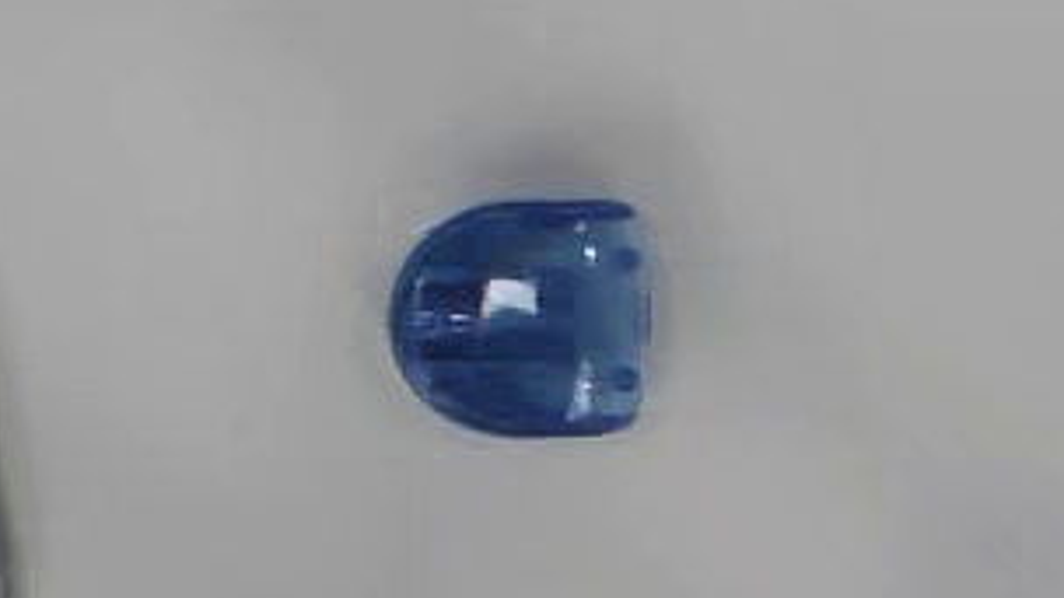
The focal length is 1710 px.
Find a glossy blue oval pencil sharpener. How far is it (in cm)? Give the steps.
Position in the image: (523, 302)
Edge pixels: (390, 318), (649, 318)
Apparent size = 649 - 390 = 259 px
Real size ≈ 4.0 cm
Distance from the camera = focal length · real size / apparent size = 1710 · 4.0 / 259 = 26.4 cm
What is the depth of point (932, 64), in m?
0.27
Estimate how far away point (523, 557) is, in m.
0.29
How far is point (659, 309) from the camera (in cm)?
27.8
